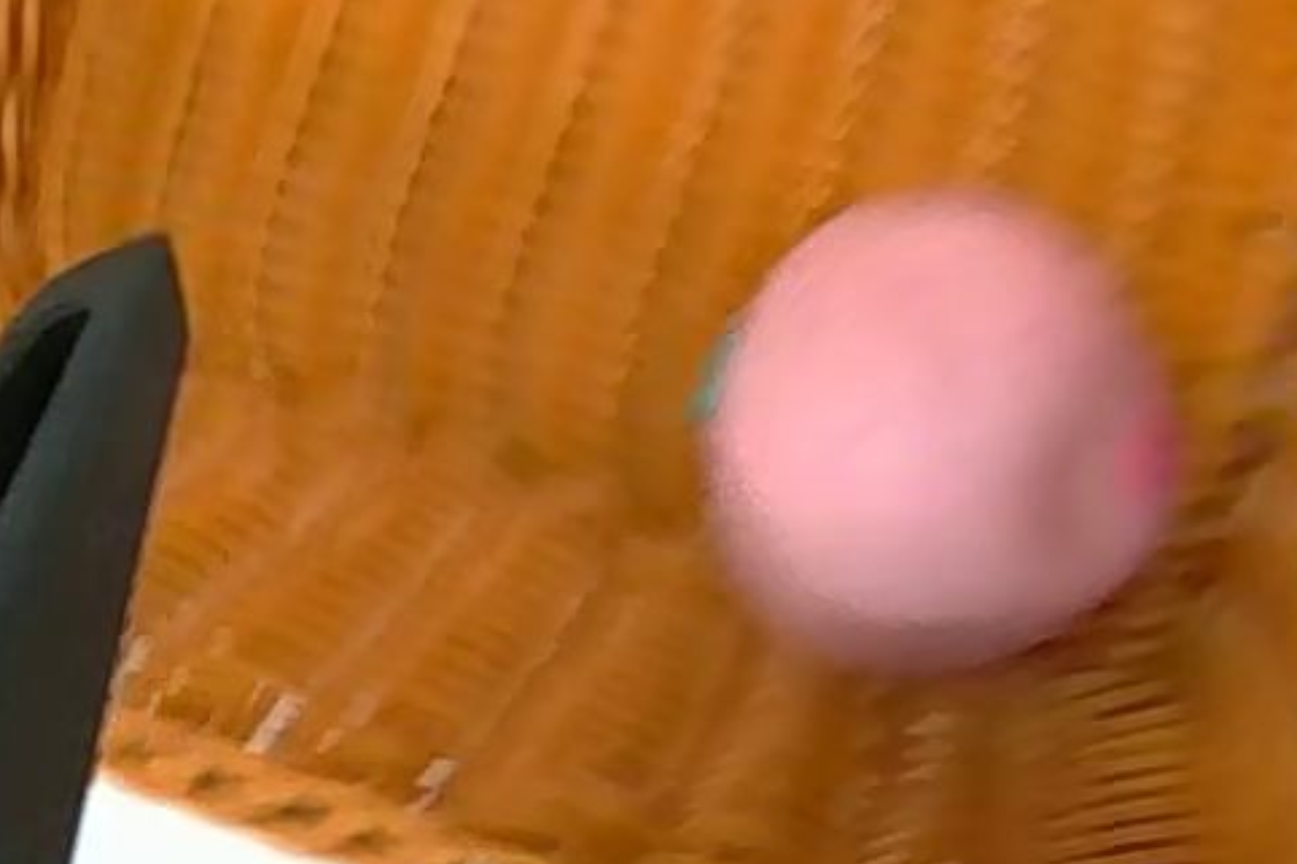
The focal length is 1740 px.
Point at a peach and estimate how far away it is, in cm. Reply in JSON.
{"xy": [935, 426], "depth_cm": 23.8}
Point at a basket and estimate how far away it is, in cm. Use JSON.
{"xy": [386, 57], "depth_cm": 33.3}
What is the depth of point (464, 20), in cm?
32.7
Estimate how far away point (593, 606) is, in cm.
29.0
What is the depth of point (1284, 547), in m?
0.263
